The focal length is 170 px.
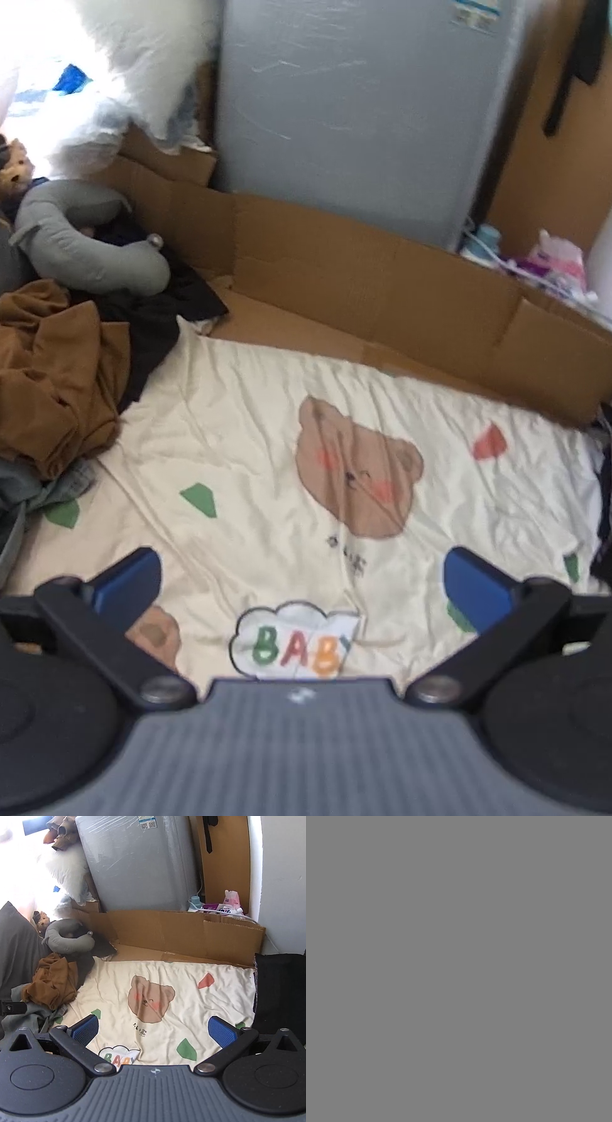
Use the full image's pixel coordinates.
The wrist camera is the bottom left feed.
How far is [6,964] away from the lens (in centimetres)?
64.6

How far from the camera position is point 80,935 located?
0.989 metres

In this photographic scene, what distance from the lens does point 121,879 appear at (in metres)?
0.756

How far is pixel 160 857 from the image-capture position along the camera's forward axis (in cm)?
61.9

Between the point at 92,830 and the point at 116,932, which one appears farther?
the point at 116,932

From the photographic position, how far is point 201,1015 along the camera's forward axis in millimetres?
593

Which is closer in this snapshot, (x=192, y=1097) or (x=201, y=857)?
(x=192, y=1097)

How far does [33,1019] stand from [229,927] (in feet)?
2.875

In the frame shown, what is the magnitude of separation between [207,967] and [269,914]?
0.349 metres

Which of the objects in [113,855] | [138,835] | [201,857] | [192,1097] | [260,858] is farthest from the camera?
[201,857]

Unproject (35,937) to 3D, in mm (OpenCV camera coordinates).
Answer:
(-640, -179, 798)

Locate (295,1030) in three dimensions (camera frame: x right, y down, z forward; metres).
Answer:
(0.452, 0.191, 0.397)

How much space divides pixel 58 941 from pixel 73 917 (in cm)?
24.9

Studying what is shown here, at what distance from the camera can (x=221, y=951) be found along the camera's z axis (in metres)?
0.718

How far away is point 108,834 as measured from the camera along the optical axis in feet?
1.949

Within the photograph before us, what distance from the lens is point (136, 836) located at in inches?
22.54

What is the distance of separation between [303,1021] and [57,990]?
0.950m
